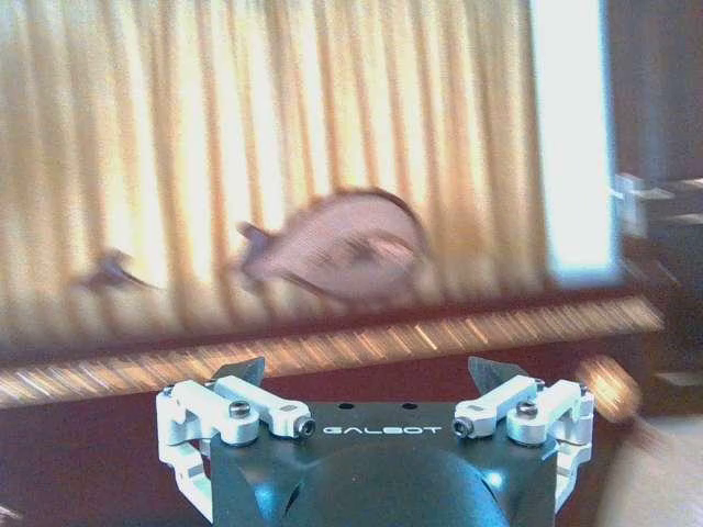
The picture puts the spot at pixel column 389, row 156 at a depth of 203cm.
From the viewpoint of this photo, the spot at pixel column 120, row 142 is 193cm away.
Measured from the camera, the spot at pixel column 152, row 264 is 196cm away.
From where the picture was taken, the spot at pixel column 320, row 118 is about 198cm away.
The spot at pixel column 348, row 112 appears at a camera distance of 200cm.
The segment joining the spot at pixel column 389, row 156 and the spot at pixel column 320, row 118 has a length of 37cm.
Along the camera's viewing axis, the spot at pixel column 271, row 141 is 198cm out.
